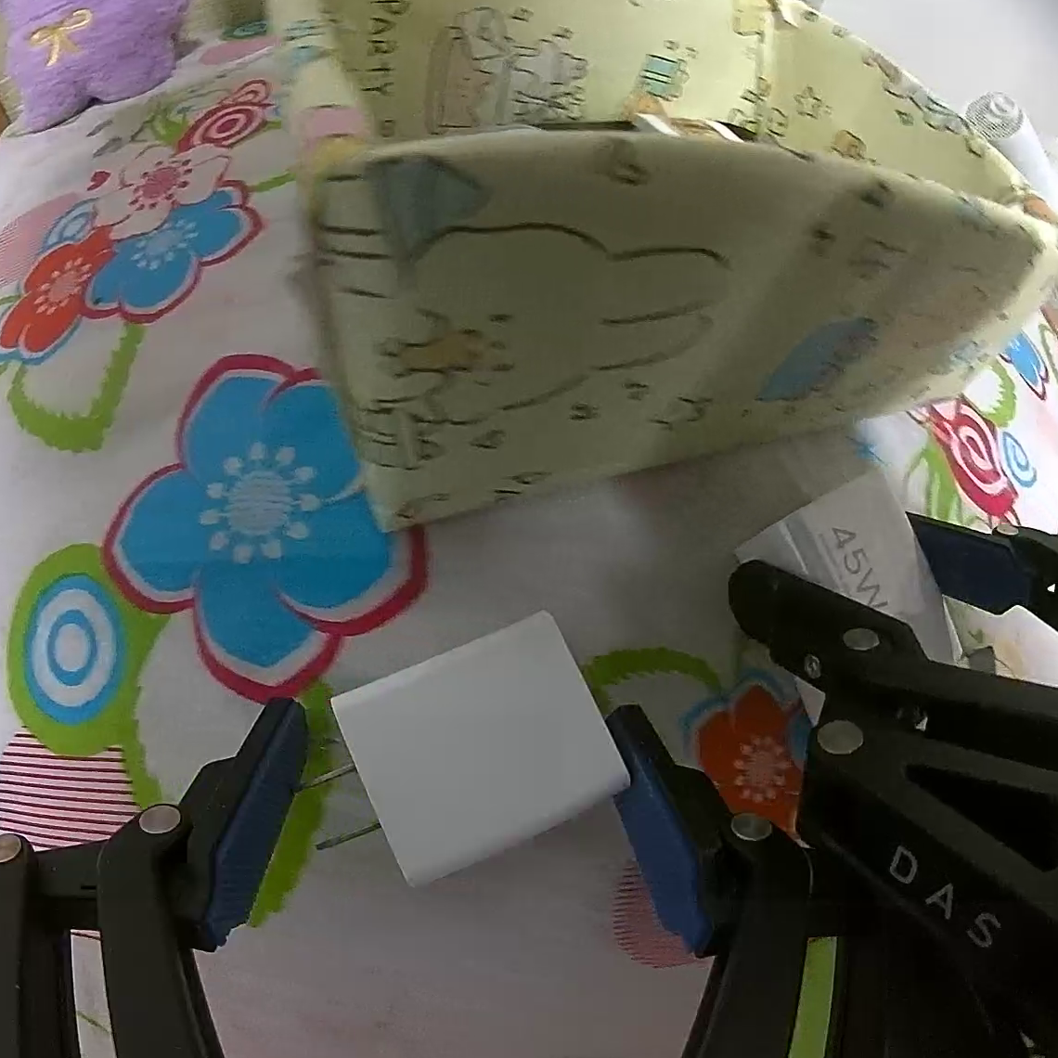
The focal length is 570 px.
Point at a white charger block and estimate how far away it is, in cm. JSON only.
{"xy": [478, 748], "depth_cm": 9.7}
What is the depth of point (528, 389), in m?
0.086
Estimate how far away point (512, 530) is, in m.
0.137
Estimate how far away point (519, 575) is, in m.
0.134
